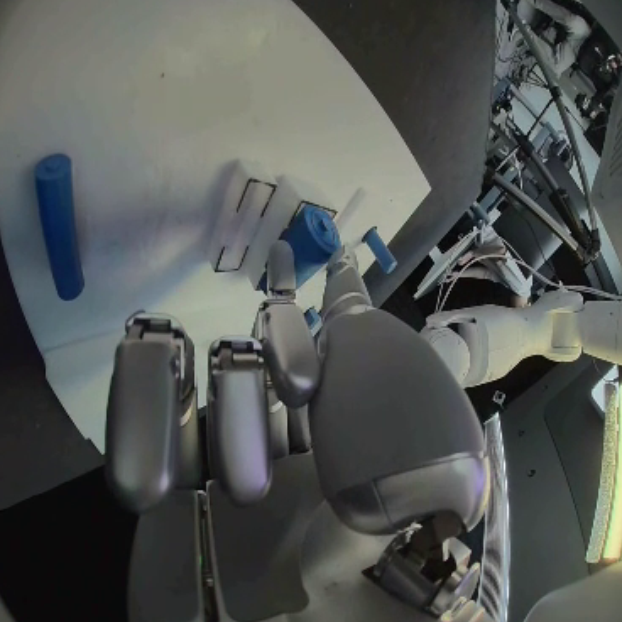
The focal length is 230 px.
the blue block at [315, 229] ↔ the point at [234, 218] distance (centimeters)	4.5
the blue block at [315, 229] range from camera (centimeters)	12.6
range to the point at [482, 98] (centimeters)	17.3
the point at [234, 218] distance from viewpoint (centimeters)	11.3
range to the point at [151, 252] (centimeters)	10.4
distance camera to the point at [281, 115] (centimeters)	9.7
